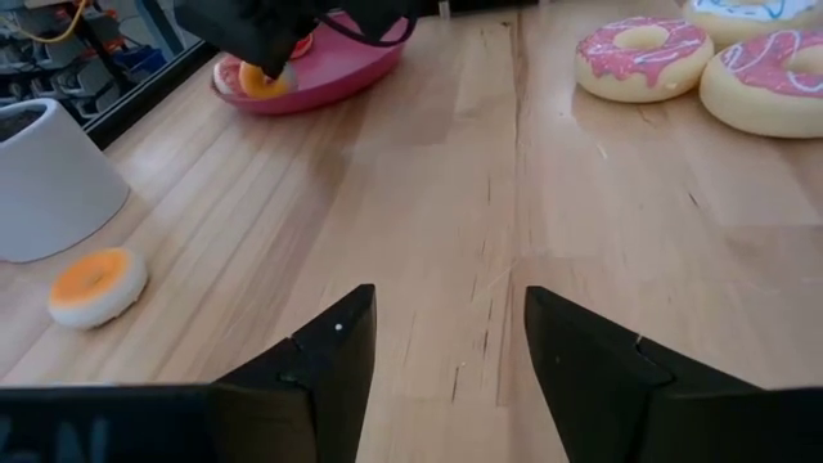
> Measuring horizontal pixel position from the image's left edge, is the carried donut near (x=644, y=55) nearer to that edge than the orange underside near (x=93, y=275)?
no
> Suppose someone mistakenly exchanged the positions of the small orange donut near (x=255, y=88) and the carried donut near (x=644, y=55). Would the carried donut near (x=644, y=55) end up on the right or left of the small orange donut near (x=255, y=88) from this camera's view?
left
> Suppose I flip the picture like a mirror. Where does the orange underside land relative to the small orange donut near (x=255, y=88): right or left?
right
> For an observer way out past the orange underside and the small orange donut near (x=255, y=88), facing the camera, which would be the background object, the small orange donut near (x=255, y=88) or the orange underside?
the orange underside
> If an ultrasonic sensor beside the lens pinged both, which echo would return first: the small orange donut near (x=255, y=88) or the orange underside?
the orange underside
